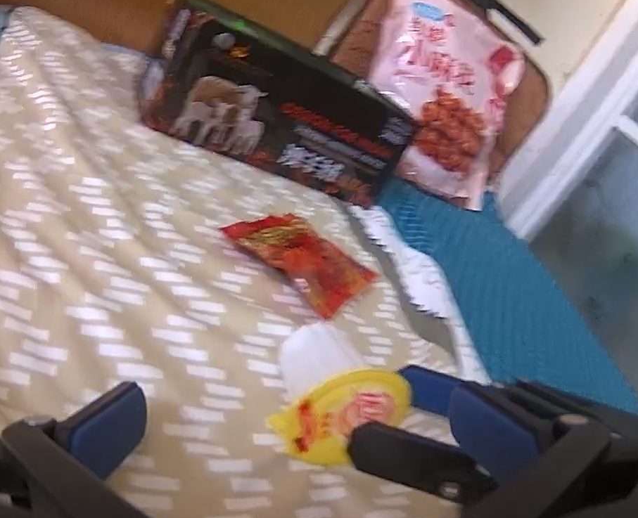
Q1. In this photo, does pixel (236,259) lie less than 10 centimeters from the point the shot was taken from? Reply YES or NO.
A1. NO

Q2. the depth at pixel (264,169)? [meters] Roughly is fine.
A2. It's roughly 0.38 meters from the lens.

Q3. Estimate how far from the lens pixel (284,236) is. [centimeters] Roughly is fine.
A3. I'd estimate 28 centimeters.

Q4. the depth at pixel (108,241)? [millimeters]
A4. Pixel (108,241) sits about 213 millimeters away.

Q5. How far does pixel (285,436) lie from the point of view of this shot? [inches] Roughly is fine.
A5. It's roughly 7 inches from the lens.

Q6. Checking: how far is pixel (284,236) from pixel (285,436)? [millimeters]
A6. The distance is about 128 millimeters.

